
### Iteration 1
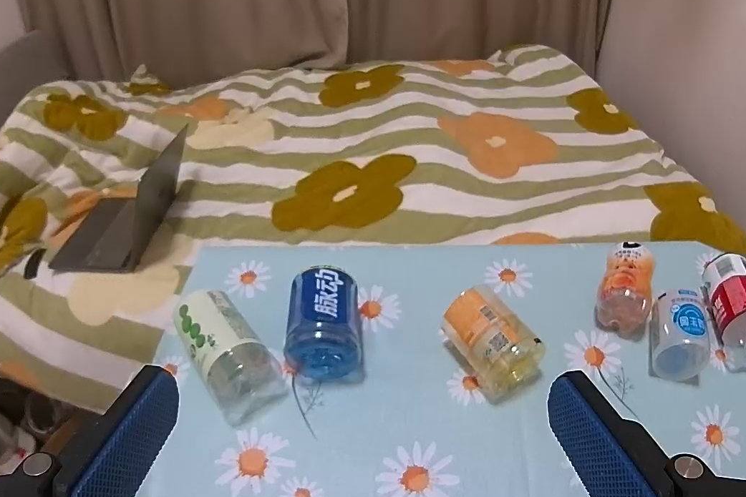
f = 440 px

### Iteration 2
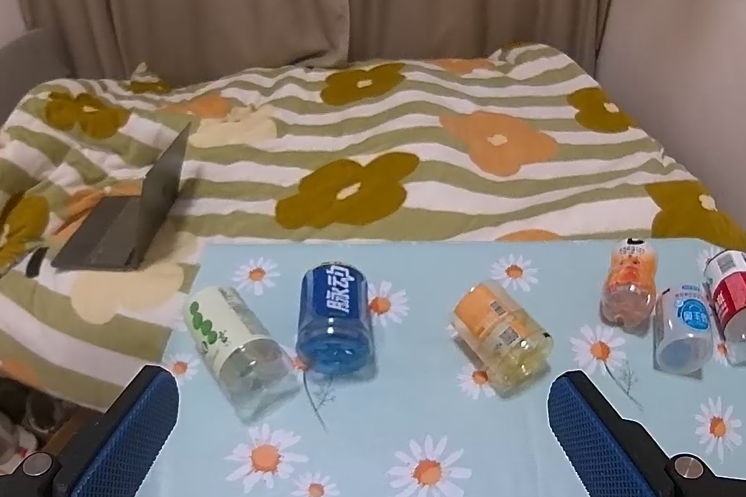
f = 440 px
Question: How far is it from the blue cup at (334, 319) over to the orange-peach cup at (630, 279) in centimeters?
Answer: Estimated: 28.7 centimeters.

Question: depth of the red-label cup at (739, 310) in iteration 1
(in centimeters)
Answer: 33.2 centimeters.

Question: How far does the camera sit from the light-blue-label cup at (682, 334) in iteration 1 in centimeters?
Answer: Somewhere near 31.9 centimeters.

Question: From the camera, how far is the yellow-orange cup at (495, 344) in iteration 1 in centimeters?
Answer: Close to 34.0 centimeters.

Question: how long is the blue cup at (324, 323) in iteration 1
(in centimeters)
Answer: Roughly 10.8 centimeters at its longest.

